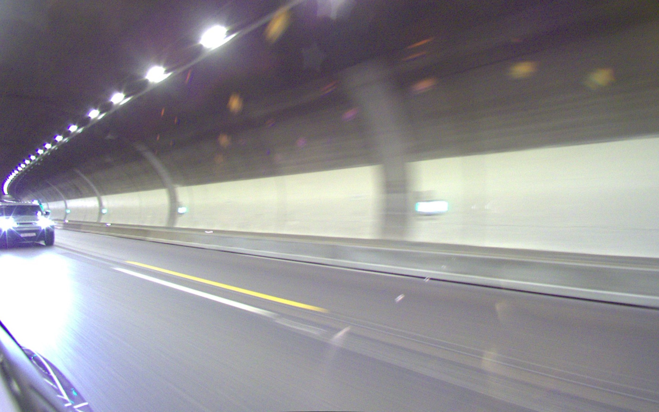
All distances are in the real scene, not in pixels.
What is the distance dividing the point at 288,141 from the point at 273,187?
128 inches

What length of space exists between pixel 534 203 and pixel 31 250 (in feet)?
61.4

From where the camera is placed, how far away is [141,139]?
23.5 metres

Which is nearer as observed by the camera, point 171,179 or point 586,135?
point 586,135

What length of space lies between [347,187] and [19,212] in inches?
655

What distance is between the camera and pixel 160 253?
12695 mm

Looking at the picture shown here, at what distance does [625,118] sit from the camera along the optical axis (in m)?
8.72

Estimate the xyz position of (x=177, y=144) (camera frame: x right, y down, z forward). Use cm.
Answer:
(-930, -369, 2163)

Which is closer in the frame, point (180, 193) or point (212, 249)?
point (212, 249)

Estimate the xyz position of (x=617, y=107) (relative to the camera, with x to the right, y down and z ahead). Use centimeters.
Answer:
(749, -241, 876)

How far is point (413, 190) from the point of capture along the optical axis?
1304cm

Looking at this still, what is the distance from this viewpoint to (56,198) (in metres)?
56.3

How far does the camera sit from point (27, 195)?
77749 mm

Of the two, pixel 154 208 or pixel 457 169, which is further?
pixel 154 208

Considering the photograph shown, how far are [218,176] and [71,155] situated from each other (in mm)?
21311

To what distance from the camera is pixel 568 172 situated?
32.2 feet

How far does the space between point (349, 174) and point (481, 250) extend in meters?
6.21

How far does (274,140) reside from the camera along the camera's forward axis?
655 inches

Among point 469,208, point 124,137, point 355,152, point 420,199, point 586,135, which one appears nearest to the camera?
point 586,135

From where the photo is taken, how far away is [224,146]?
753 inches

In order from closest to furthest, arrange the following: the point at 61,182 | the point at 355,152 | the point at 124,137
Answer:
the point at 355,152, the point at 124,137, the point at 61,182

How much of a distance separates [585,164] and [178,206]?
81.1ft

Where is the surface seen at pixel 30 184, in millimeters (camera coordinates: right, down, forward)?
(-51285, -3520, 59736)
